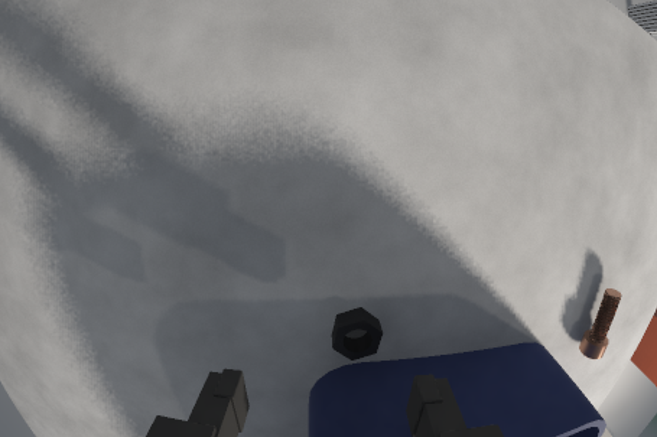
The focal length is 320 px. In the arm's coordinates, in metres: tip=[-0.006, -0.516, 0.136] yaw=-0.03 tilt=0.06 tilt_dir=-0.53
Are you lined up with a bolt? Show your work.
Bolt: at (597, 336)
Spot straight below the gripper: (324, 317)
Gap right in the image ~ 0.217 m
Gap up in the image ~ -0.023 m
Image right, in the arm's axes = (cos(yaw), sin(yaw)) = (cos(-0.03), sin(-0.03)) = (1.000, -0.030)
Image up, in the arm's axes = (-sin(yaw), cos(yaw)) = (0.030, 1.000)
Move = gap right * image right + gap up * image up = 0.217 * (1.000, -0.030) + (-0.023) * (0.030, 1.000) = (0.216, -0.030) m
Target = tip + move = (-0.006, -0.516) + (0.216, -0.030) = (0.210, -0.546) m
Distance to move = sqrt(0.216**2 + (-0.030)**2) = 0.218 m
Lined up (within 0.02 m)? 0.218 >= 0.02, so no
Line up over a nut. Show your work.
Nut: at (357, 343)
Spot straight below the gripper: (324, 317)
Gap right in the image ~ 0.019 m
Gap up in the image ~ -0.014 m
Image right, in the arm's axes = (cos(yaw), sin(yaw)) = (cos(-0.03), sin(-0.03)) = (1.000, -0.030)
Image up, in the arm's axes = (-sin(yaw), cos(yaw)) = (0.030, 1.000)
Move = gap right * image right + gap up * image up = 0.019 * (1.000, -0.030) + (-0.014) * (0.030, 1.000) = (0.019, -0.015) m
Target = tip + move = (-0.006, -0.516) + (0.019, -0.015) = (0.013, -0.531) m
Distance to move = sqrt(0.019**2 + (-0.015)**2) = 0.024 m
Lined up to begin with (within 0.02 m)? 0.024 >= 0.02, so no
